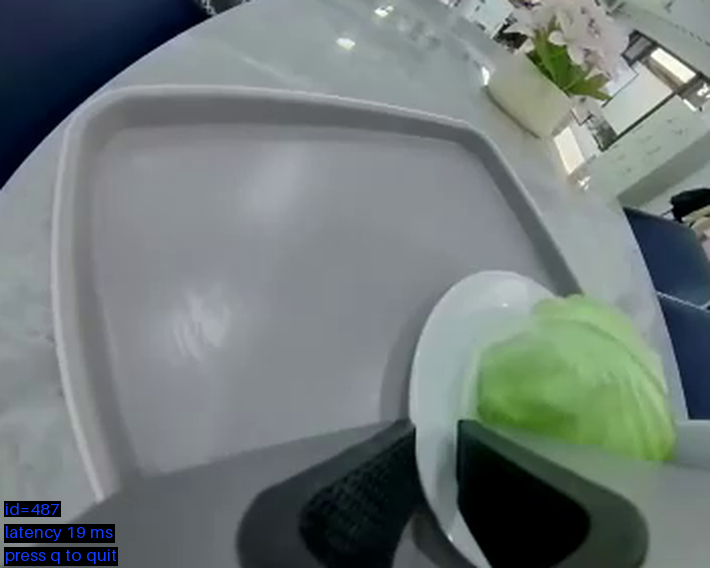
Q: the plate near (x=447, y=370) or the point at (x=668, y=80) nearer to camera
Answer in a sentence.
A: Between the plate near (x=447, y=370) and the point at (x=668, y=80), the one closer to the camera is the plate near (x=447, y=370).
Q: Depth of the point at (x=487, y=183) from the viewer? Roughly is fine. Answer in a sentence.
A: In camera coordinates, the point at (x=487, y=183) has a depth of 215 millimeters.
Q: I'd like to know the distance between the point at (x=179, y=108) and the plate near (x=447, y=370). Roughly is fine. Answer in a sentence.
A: Measured point to point, the point at (x=179, y=108) and the plate near (x=447, y=370) are 170 millimeters apart.
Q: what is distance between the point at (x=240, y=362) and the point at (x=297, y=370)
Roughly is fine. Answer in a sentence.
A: Going straight from the point at (x=240, y=362) to the point at (x=297, y=370) covers 20 millimeters.
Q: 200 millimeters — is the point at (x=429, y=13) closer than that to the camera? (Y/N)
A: N
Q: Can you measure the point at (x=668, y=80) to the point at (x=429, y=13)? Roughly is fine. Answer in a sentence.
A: Measured in 3D, the distance from the point at (x=668, y=80) to the point at (x=429, y=13) is 5541 millimeters.
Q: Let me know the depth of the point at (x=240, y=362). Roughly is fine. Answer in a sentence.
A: The camera's distance to the point at (x=240, y=362) comes out to 105 millimeters.
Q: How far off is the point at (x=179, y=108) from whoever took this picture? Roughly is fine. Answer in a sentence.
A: Looking through the camera, the point at (x=179, y=108) is about 130 millimeters away.
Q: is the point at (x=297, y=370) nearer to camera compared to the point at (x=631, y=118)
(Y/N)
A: Y
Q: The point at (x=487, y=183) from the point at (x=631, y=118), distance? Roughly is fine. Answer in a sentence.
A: The direct distance between the point at (x=487, y=183) and the point at (x=631, y=118) works out to 5146 millimeters.
